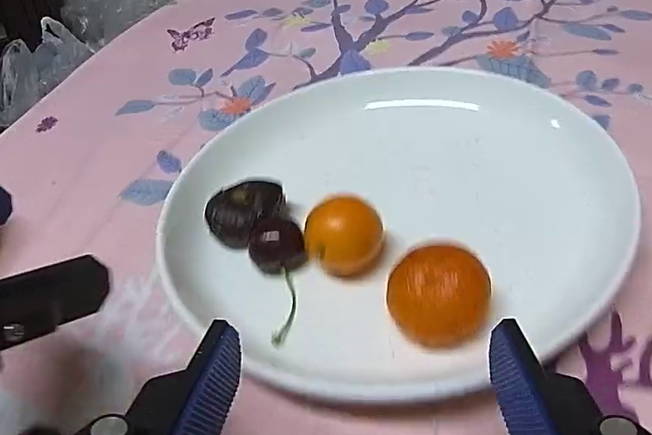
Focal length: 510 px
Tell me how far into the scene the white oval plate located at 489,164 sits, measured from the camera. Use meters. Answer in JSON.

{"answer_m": 0.31}

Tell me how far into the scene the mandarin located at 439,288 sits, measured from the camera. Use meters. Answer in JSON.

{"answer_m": 0.20}

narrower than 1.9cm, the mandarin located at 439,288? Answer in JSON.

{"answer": false}

